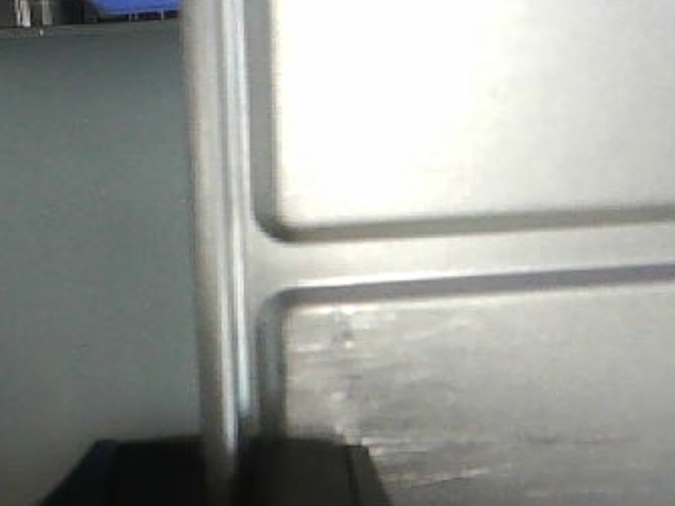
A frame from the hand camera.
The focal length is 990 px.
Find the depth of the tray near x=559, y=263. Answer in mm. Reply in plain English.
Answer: In camera coordinates, the tray near x=559, y=263 has a depth of 128 mm.
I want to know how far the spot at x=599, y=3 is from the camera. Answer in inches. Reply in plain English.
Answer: The range from the camera to the spot at x=599, y=3 is 4.7 in.
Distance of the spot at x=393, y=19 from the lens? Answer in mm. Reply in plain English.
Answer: Along the camera's viewing axis, the spot at x=393, y=19 is 116 mm out.
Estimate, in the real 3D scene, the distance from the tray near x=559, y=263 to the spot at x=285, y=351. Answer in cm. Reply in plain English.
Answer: The tray near x=559, y=263 and the spot at x=285, y=351 are 3.6 cm apart.
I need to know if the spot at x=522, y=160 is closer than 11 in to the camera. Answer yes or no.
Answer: yes
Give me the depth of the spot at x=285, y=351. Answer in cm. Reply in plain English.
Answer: The range from the camera to the spot at x=285, y=351 is 12.0 cm.
